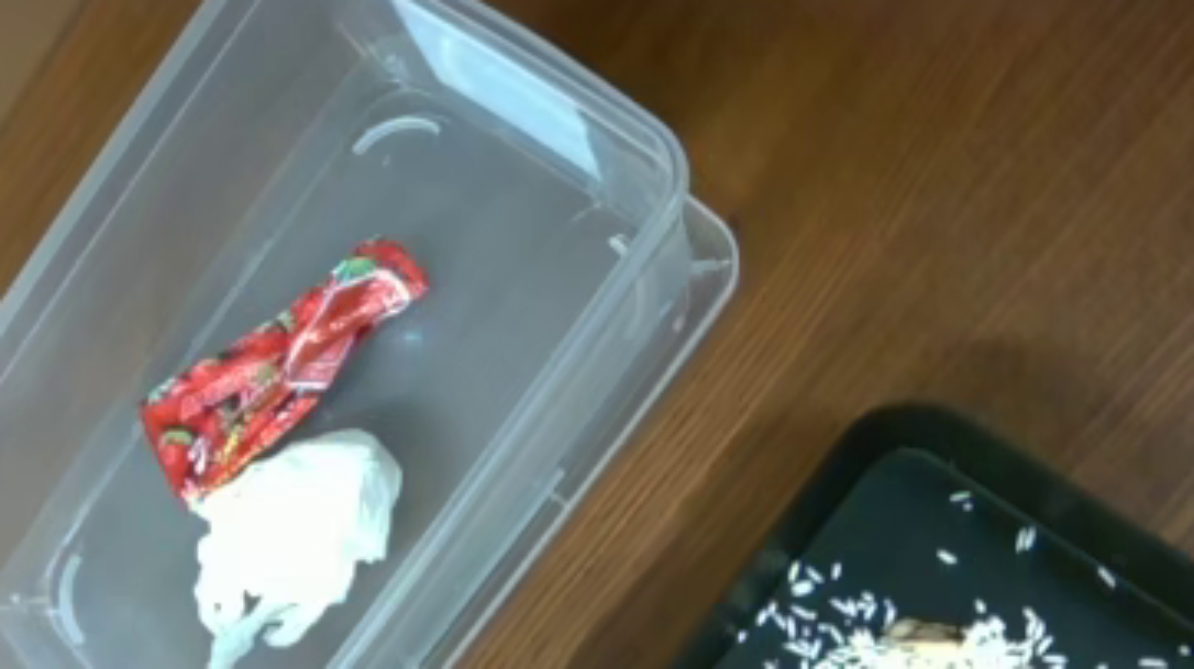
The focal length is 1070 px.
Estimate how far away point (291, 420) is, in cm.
43.1
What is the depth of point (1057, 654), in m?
0.34
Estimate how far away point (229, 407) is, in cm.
43.7
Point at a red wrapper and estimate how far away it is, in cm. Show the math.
Position in the image: (278, 370)
Opposite edges: (160, 457), (422, 274)
Span in pixels = sqrt((422 - 160)^2 + (457 - 274)^2) = 320 px
True span: about 13.3 cm
Distance = focal length * true span / span in pixels = 1070 * 13.3 / 320 = 44.5 cm
